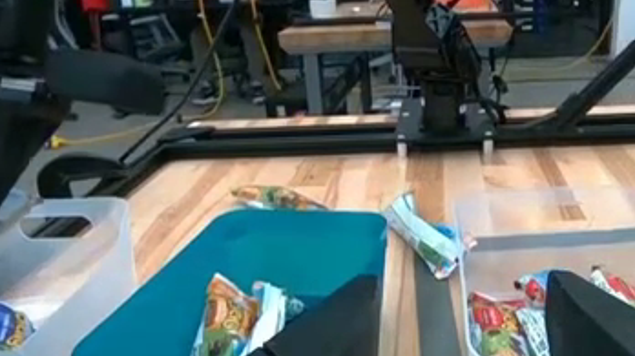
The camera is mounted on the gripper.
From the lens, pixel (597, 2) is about 351 cm away.
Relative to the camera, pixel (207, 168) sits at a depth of 79 cm.
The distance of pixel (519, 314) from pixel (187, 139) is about 63 cm.
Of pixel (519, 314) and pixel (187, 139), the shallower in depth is pixel (519, 314).
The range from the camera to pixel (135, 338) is 33 cm.
